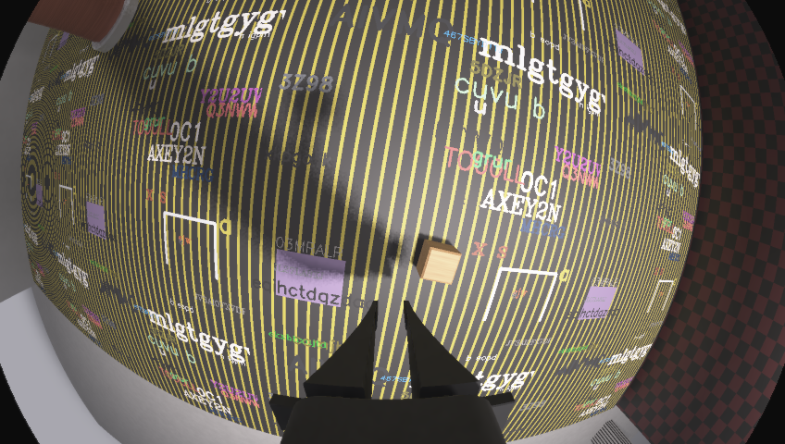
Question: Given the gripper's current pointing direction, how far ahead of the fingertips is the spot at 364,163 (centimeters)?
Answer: About 3.7 cm.

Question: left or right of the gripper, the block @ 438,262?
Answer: Right.

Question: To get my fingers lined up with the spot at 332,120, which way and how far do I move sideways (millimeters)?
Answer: 42 mm left.

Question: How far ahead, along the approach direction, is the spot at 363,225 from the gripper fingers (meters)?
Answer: About 0.037 m.

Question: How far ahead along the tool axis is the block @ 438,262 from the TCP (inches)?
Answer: About 0.6 in.

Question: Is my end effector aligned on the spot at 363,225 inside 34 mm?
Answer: No.

